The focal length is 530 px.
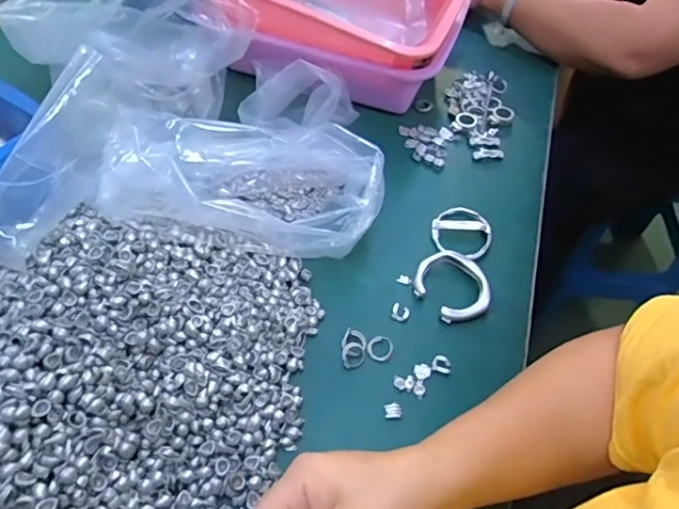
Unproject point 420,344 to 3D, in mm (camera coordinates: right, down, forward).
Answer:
(71, 79, 467)

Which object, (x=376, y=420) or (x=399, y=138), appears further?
(x=399, y=138)

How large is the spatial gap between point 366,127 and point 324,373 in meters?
0.312

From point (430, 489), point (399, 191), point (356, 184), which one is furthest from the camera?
point (399, 191)

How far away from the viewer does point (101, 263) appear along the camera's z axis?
0.430m

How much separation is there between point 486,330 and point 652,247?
3.348 feet

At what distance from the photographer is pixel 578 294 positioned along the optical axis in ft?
3.884

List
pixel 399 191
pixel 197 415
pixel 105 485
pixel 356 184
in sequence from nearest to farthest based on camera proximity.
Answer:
pixel 105 485
pixel 197 415
pixel 356 184
pixel 399 191

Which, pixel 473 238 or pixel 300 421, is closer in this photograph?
pixel 300 421

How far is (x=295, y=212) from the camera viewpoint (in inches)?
21.33

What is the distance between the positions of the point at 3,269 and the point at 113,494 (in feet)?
0.670

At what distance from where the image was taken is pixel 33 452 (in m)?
0.343

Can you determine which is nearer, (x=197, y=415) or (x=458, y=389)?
(x=197, y=415)

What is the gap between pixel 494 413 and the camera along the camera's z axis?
1.068ft

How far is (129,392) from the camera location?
0.391 meters

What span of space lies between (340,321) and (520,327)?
16.5 cm

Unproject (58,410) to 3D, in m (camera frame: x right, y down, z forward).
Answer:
(-0.190, 0.106, 0.361)

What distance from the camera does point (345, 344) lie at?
460mm

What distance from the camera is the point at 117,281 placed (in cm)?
42.6

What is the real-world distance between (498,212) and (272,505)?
0.379m

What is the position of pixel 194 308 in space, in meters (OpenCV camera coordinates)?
(-0.118, 0.044, 0.434)

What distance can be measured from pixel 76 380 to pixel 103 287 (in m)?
0.078

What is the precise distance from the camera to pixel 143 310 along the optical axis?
423 mm
